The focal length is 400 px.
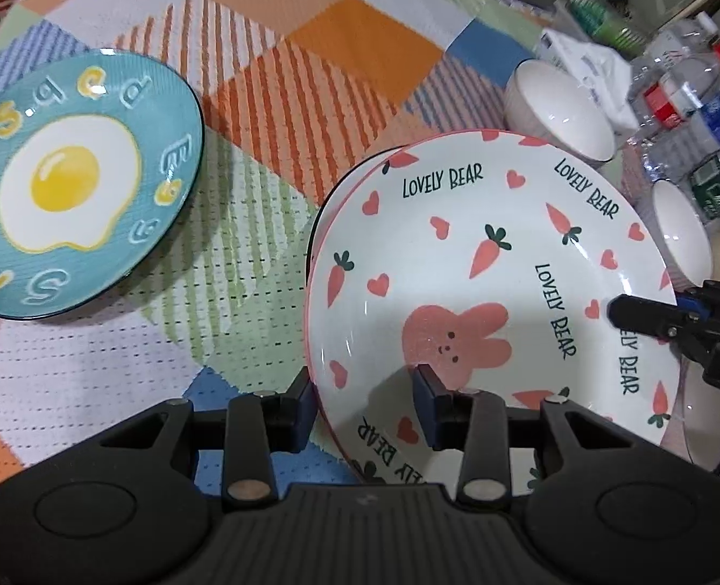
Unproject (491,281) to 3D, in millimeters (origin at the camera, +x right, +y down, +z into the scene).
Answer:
(63, -5, 188)

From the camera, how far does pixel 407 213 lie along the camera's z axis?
177 mm

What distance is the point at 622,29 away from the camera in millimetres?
359

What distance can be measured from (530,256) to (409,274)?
0.07 meters

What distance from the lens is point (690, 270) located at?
32.3 centimetres

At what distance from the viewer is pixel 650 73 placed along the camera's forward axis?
0.37 m

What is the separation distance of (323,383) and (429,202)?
0.316 ft

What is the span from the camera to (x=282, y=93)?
0.922ft

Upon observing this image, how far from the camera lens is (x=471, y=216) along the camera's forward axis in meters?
0.19

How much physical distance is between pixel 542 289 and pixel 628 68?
1.225 feet

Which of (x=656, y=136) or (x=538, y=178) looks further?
(x=656, y=136)

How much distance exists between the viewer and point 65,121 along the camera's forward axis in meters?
0.21

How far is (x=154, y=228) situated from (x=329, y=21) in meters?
0.27

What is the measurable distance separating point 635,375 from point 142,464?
0.714ft

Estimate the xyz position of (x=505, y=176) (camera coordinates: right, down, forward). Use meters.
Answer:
(0.074, -0.058, 0.188)

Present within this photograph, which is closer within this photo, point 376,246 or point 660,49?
point 376,246

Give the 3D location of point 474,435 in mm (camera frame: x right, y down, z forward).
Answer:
(24, 31, 80)

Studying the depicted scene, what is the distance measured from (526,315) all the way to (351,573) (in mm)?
168

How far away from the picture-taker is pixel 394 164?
0.550 feet

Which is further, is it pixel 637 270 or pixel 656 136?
pixel 656 136

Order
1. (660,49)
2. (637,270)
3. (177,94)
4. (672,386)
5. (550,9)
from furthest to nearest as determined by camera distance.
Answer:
(550,9) > (660,49) > (177,94) > (637,270) > (672,386)

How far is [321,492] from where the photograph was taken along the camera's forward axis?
61 mm

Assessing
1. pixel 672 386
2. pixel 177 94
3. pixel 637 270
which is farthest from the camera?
pixel 177 94
